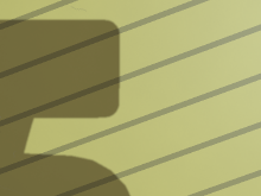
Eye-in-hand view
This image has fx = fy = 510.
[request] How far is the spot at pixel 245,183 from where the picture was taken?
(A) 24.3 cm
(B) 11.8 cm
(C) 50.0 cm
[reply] (A)
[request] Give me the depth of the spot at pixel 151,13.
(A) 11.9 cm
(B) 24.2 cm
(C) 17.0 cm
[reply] (B)
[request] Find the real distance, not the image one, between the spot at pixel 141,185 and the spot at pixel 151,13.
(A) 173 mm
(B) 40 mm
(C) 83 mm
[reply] (C)
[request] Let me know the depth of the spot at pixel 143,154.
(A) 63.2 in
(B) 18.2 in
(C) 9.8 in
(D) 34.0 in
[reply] (C)
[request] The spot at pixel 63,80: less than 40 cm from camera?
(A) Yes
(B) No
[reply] (A)
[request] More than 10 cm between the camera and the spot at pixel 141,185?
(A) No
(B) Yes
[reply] (B)
